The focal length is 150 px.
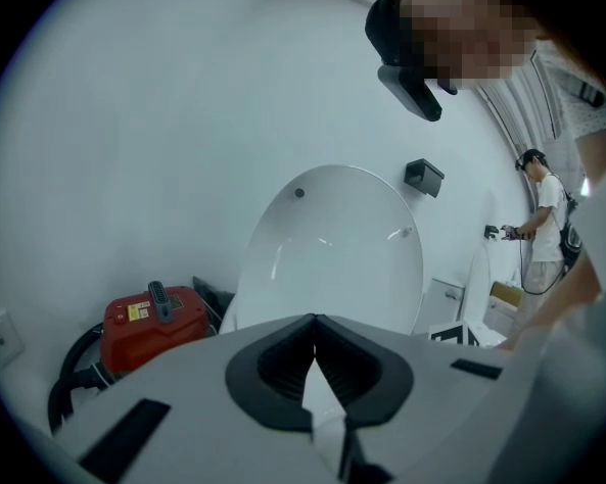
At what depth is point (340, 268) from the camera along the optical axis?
0.885 feet

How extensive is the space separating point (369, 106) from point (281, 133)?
43.9 centimetres

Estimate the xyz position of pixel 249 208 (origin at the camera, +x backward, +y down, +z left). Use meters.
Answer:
(-0.550, -0.122, 0.196)

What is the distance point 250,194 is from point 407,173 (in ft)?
2.340

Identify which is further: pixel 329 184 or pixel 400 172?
pixel 400 172

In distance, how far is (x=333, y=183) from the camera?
26.2cm

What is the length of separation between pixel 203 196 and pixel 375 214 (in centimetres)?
57.6

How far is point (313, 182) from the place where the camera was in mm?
251

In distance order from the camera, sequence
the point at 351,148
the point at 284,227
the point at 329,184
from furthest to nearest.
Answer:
the point at 351,148
the point at 329,184
the point at 284,227

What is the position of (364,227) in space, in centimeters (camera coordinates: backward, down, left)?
(-28.2, -2.8, -11.7)

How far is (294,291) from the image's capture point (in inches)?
9.50

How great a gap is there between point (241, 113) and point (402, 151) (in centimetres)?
72.8

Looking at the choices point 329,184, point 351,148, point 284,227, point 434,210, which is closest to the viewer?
point 284,227

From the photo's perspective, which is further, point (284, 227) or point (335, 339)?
point (284, 227)

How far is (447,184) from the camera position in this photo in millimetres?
670

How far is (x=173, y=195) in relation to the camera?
19.41 inches

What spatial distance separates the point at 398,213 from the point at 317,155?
15.89 inches

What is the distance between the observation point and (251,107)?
47.9 cm

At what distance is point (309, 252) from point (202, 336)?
0.346 meters

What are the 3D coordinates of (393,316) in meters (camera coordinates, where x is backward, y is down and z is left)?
(-0.288, 0.163, -0.197)

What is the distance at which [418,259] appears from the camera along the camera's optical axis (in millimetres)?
299

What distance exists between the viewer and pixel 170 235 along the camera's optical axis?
0.515 meters

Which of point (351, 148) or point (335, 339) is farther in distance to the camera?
point (351, 148)
